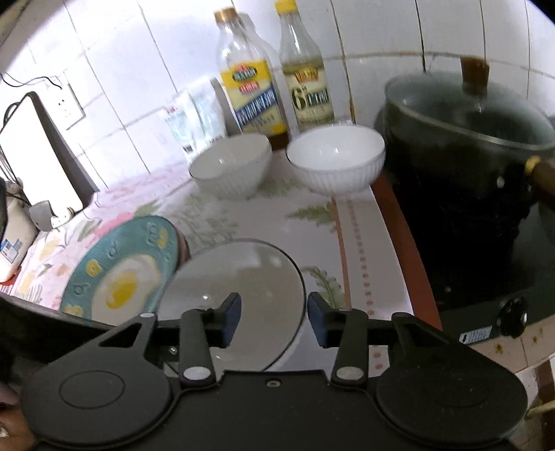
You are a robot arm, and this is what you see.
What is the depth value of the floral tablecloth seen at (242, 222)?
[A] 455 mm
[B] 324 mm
B
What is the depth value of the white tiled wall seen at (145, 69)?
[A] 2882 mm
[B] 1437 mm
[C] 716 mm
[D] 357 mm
D
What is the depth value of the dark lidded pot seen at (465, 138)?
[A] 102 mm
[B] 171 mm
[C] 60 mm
B
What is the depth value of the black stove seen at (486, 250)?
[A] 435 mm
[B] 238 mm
B
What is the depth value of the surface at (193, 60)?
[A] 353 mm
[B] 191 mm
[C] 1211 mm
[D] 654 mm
A
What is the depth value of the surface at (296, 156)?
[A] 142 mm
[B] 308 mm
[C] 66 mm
B
